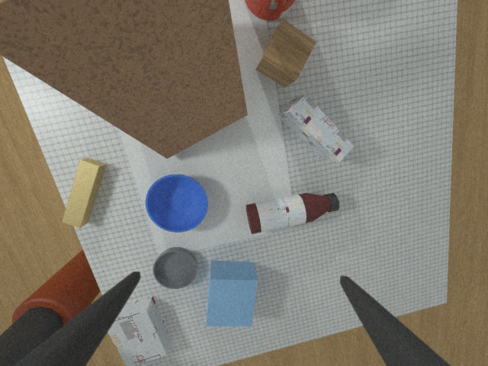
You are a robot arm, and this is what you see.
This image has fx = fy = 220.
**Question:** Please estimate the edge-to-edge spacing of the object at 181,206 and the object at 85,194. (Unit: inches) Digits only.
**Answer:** 2.9

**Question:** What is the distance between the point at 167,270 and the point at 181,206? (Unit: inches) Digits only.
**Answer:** 4.7

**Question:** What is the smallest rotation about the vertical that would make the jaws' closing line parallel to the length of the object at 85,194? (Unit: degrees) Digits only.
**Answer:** 68

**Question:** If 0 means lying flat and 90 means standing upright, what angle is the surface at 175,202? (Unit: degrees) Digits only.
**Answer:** 0

